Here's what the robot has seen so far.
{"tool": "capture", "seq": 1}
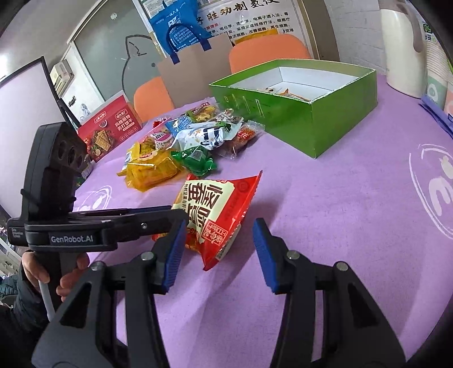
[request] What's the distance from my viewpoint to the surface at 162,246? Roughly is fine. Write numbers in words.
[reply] eight centimetres
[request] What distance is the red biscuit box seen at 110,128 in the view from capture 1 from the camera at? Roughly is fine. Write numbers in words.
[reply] fifty-one centimetres
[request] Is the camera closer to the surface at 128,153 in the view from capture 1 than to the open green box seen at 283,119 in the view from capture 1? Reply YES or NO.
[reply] NO
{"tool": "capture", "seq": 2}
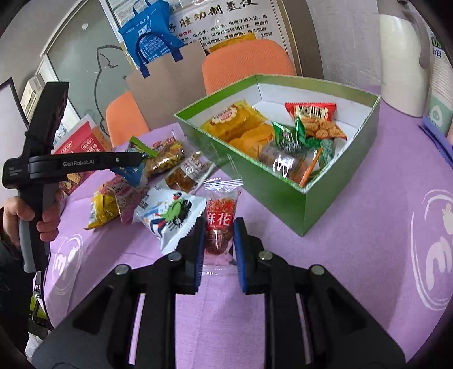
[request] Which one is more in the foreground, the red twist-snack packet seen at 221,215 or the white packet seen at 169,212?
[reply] the red twist-snack packet
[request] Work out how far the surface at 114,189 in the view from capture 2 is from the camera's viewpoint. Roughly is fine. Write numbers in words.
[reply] twenty-four centimetres
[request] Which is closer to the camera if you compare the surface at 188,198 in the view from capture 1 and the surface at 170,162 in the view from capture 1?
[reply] the surface at 188,198 in the view from capture 1
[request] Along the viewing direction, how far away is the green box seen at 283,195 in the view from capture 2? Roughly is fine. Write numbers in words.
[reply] thirteen centimetres
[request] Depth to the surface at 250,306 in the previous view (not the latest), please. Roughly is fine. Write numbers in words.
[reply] ten centimetres
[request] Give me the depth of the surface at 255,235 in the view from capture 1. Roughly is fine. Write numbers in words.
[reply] eleven centimetres
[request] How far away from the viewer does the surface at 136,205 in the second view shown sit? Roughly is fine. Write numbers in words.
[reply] twenty-five centimetres
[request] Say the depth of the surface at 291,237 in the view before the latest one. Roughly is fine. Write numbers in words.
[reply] thirteen centimetres
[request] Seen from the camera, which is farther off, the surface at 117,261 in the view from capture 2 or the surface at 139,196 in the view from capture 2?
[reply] the surface at 139,196 in the view from capture 2
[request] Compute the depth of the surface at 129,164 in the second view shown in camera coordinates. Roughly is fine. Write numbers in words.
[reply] twenty centimetres
